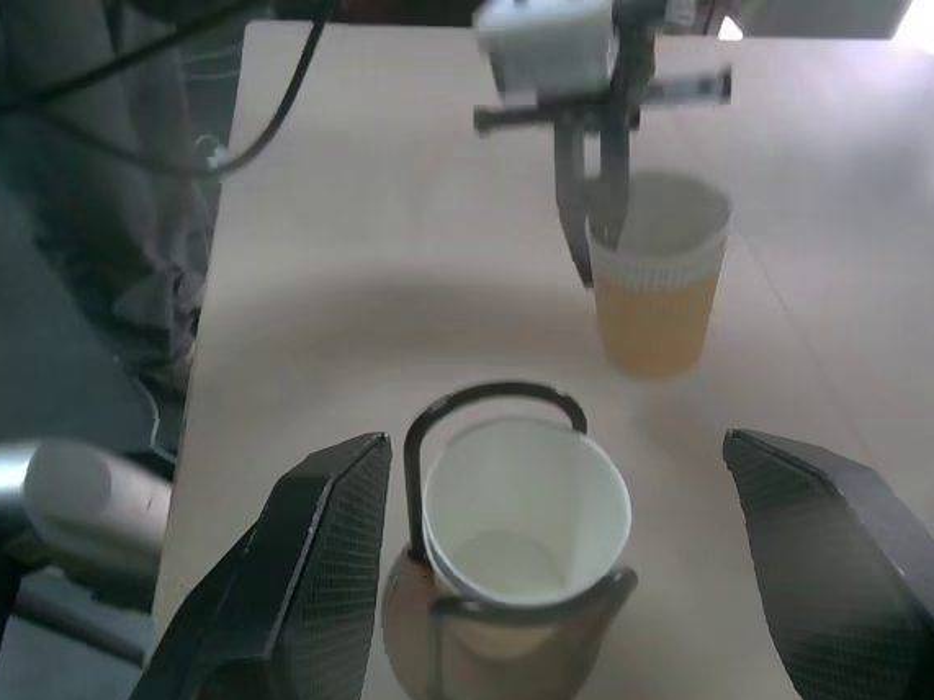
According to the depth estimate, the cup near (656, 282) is 29cm from the camera.
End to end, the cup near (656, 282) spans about 10cm.
